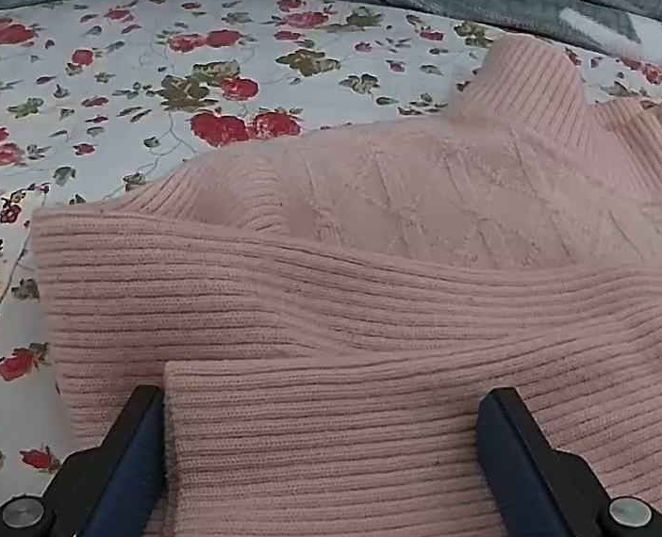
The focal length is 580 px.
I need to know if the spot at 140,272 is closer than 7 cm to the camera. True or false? False.
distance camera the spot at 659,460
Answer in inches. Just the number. 4.1
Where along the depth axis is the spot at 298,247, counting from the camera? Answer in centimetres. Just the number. 13.2
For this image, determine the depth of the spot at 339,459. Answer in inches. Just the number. 4.0
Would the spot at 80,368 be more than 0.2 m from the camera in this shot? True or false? False.
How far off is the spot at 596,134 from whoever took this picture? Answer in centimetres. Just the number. 20.4
